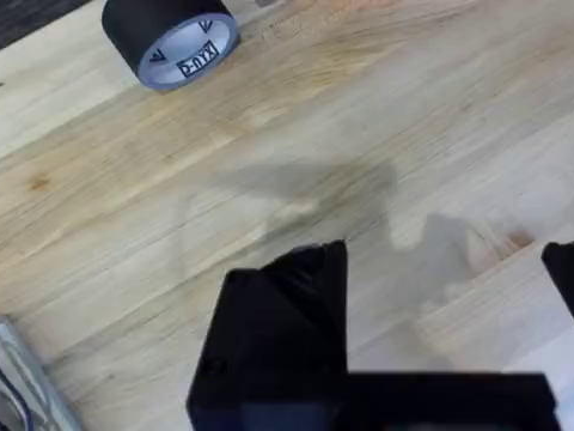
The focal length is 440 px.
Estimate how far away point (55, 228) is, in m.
0.402
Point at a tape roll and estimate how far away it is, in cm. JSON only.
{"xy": [191, 43], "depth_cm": 40.0}
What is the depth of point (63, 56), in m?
0.403
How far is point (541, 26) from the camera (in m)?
0.426
